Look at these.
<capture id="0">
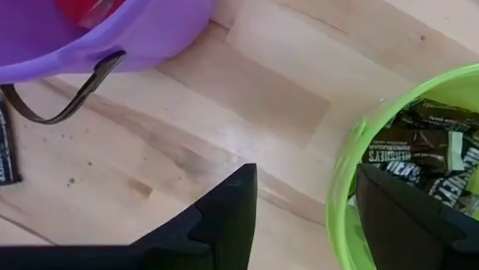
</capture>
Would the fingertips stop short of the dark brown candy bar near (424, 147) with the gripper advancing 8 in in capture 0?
no
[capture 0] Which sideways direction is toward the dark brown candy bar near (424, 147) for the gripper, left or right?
right
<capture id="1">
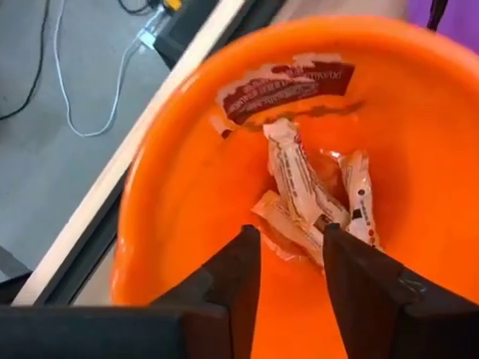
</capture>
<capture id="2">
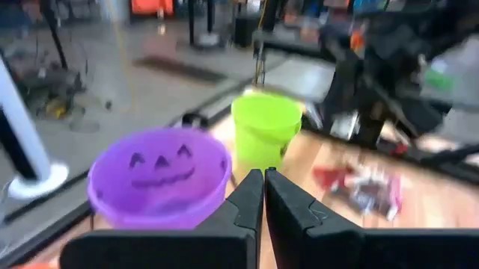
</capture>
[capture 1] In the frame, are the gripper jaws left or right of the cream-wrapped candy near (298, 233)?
left
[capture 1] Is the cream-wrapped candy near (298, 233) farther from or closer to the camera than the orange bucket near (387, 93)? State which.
farther
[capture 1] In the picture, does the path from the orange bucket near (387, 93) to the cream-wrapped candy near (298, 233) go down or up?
down
